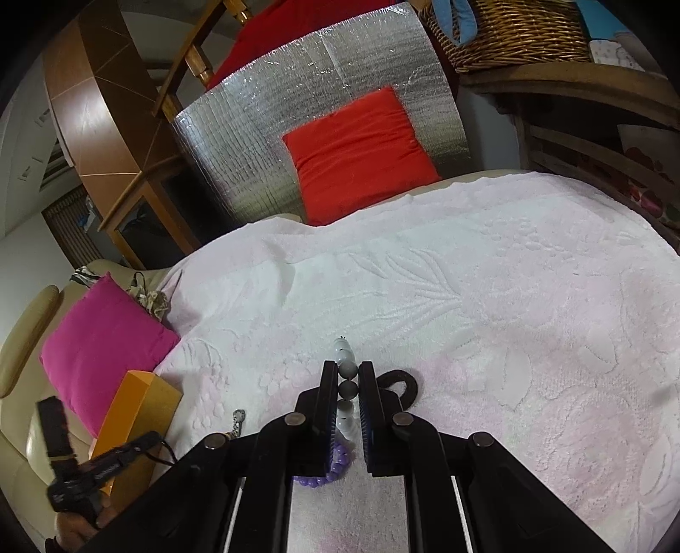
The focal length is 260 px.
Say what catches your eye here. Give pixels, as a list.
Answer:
- purple bracelet [336, 464]
- white bead bracelet [345, 362]

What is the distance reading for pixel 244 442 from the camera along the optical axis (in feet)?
0.231

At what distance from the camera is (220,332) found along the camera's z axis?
459mm

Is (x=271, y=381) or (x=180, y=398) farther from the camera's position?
(x=180, y=398)

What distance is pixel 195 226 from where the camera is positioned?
87.3 centimetres

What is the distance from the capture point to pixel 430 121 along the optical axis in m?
0.696

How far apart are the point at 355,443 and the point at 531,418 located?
0.486 ft

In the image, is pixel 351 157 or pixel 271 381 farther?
pixel 351 157

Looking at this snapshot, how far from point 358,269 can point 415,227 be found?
128 millimetres

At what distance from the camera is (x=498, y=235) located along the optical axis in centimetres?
31.4

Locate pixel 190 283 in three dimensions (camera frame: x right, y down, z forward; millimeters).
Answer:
(-412, -45, 611)

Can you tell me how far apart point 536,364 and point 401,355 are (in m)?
0.131

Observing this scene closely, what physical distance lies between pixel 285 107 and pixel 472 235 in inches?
30.33

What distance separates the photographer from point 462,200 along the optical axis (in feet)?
1.409

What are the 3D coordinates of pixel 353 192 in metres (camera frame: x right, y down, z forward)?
(0.026, -0.292, 0.670)

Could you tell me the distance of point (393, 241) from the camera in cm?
41.4

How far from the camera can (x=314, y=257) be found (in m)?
0.492

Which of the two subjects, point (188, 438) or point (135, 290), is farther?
point (135, 290)
